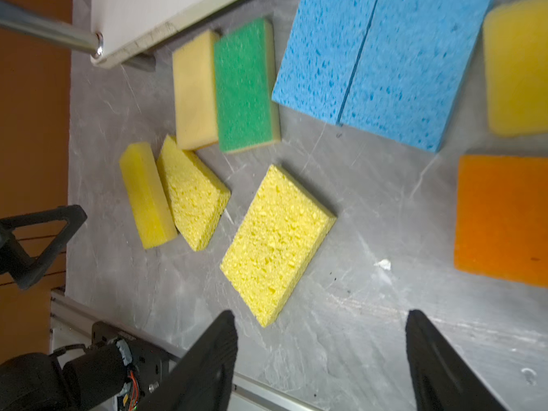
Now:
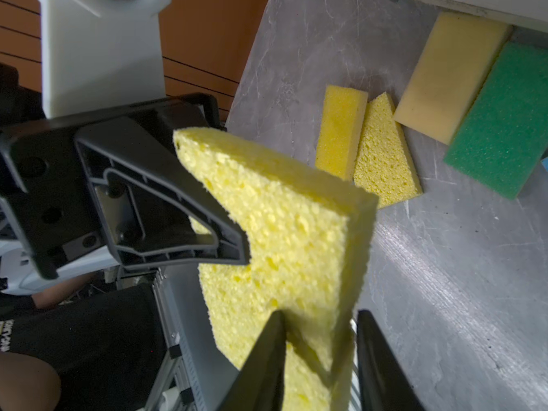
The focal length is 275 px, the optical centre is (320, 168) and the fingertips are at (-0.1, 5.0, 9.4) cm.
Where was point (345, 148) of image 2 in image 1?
[150, 202]
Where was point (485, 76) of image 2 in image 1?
[213, 71]
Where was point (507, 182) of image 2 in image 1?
[262, 128]
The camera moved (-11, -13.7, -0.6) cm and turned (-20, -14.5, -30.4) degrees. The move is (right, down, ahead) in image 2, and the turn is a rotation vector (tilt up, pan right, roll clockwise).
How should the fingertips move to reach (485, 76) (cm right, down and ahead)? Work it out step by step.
Match in image 1: (213, 71)
Lens distortion: small
Without the rotation = (213, 71) rotated by (20, 14.5, 30.4) degrees = (372, -80)
Shift in y = -80 - 76 = -156 px
Pixels from centre = -80 - 168 = -248 px
Depth = (focal length · move down - pixels from centre · move ahead) / shift = (275 · (-13.7) - (-248) · (-0.6)) / (-156) = (-3767.5 - 148.8) / (-156) = -3916.3 / (-156) = 25.1 cm
Right of the camera ≈ 15.1 cm
Down from the camera ≈ -7.8 cm
From the fingertips = (right, down, depth) - fingertips = (15.1, -7.8, 25.1) - (-0.1, 5.0, 9.4) = (15.2, -12.8, 15.7) cm
Between the fingers? no
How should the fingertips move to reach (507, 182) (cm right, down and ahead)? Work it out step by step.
Match in image 1: (262, 128)
Lens distortion: small
Without the rotation = (262, 128) rotated by (20, 14.5, 30.4) degrees = (386, 16)
Shift in y = 16 - 182 = -166 px
Pixels from centre = 16 - 168 = -152 px
Depth = (focal length · move down - pixels from centre · move ahead) / shift = (275 · (-13.7) - (-152) · (-0.6)) / (-166) = (-3767.5 - 91.2) / (-166) = -3858.7 / (-166) = 23.2 cm
Right of the camera = (x - centre x) · depth / focal length = (507 - 320) · 23.2 / 275 = 15.8 cm
Down from the camera = (y - centre y) · depth / focal length = (182 - 168) · 23.2 / 275 = 1.2 cm
From the fingertips = (right, down, depth) - fingertips = (15.8, 1.2, 23.2) - (-0.1, 5.0, 9.4) = (15.9, -3.8, 13.8) cm
Between the fingers? no
